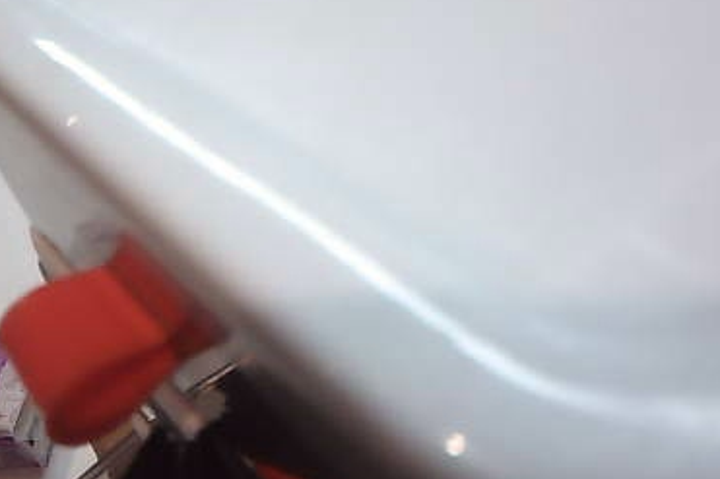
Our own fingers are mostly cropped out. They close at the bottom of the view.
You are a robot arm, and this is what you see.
the red handle near (90, 340) side-to-side offset from the gripper axis: Left: 8 mm
the red handle near (90, 340) up/down offset (gripper frame): Up: 19 mm
